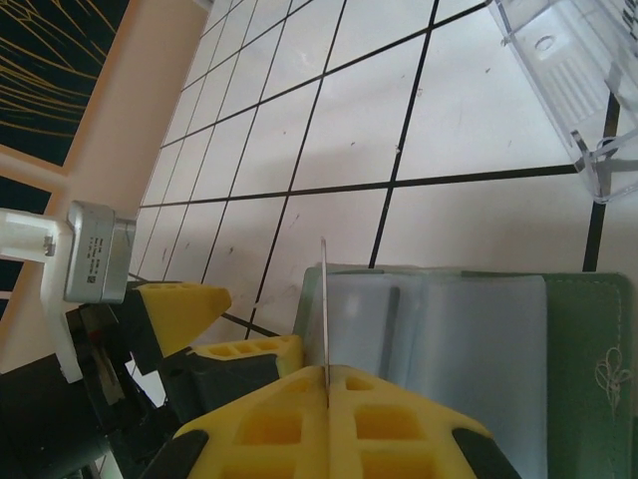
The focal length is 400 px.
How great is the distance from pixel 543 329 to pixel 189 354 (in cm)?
13.9

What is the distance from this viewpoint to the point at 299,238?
266 mm

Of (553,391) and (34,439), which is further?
(34,439)

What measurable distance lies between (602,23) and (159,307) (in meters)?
0.274

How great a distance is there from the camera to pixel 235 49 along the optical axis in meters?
0.493

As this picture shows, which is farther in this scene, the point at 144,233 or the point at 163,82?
the point at 163,82

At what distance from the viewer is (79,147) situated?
618 mm

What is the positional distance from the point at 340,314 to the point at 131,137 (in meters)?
0.600

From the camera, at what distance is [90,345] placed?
18.8 cm

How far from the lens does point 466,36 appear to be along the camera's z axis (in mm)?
208

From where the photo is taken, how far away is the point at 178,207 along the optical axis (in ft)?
1.545

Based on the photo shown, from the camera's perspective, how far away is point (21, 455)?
16.2 centimetres

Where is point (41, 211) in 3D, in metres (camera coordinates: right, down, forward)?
(-0.421, -0.050, 0.593)

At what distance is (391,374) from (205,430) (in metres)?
0.124

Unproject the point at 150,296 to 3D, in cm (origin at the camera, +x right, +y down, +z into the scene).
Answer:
(-11.0, 3.5, 25.5)

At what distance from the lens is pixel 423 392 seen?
15.9cm

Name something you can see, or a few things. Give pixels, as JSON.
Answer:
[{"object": "hairline-thin credit card", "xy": [324, 300]}]

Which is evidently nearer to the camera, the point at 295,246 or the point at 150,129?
the point at 295,246
